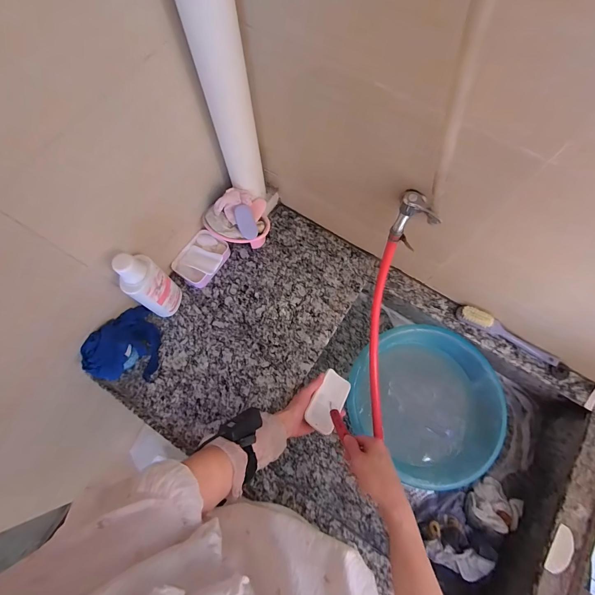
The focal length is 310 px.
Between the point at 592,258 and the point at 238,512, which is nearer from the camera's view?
the point at 238,512

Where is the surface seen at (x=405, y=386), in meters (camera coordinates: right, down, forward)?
(0.273, 0.225, 0.786)

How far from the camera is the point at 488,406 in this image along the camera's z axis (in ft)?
2.418

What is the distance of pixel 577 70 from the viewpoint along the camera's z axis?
11.66 inches

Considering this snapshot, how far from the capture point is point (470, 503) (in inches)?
28.31

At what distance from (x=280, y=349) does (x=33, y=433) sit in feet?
1.812

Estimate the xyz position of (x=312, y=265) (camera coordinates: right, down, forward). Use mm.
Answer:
(38, -80, 772)

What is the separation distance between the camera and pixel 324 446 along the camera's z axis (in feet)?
2.594

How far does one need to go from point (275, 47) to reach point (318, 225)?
0.402 m

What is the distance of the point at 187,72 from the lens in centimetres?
49.2

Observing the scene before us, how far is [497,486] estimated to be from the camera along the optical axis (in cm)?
74.1

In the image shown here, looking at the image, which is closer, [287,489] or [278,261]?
[287,489]

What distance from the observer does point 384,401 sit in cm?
77.5

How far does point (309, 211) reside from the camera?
0.804 metres

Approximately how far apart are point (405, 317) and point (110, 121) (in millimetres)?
788

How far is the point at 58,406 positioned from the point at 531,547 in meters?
1.058

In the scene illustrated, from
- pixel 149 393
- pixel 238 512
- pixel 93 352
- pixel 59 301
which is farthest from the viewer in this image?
pixel 149 393

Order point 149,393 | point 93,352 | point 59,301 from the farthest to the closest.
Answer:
point 149,393 → point 93,352 → point 59,301

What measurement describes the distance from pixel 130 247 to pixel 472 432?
85.2 centimetres

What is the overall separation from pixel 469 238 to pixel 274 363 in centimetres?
45.8

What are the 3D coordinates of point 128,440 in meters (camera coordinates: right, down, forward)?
(-0.568, 0.481, 1.046)

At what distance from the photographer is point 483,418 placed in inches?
28.84
